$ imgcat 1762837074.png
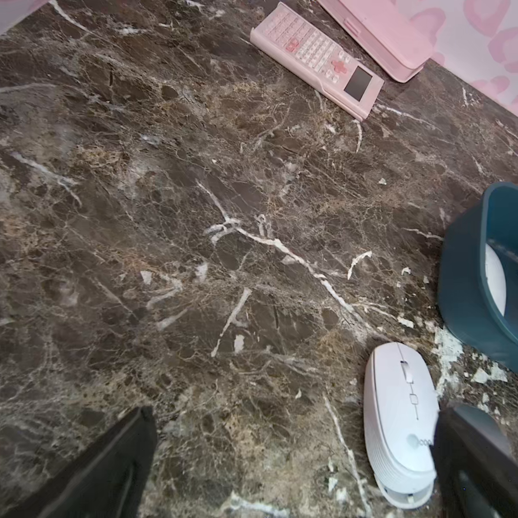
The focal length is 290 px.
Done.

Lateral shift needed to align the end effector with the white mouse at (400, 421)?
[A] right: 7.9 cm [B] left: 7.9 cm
A
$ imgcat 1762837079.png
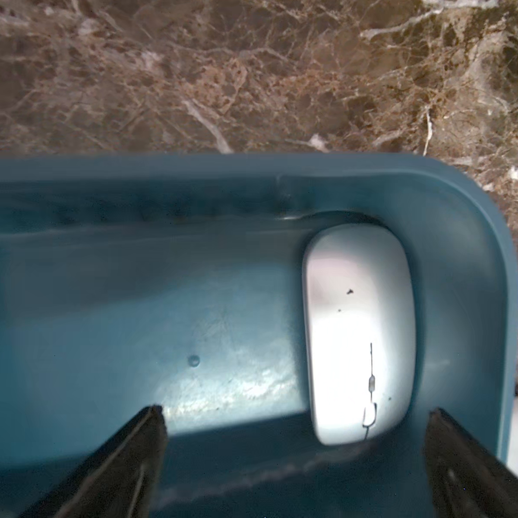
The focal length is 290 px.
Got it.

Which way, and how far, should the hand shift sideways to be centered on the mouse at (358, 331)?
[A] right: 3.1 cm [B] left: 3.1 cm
A
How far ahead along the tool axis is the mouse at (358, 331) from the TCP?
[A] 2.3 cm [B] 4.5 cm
B
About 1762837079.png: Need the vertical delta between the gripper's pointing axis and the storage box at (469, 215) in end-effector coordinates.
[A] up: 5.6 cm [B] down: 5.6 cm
A
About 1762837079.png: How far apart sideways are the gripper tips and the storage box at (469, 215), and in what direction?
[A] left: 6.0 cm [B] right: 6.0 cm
B
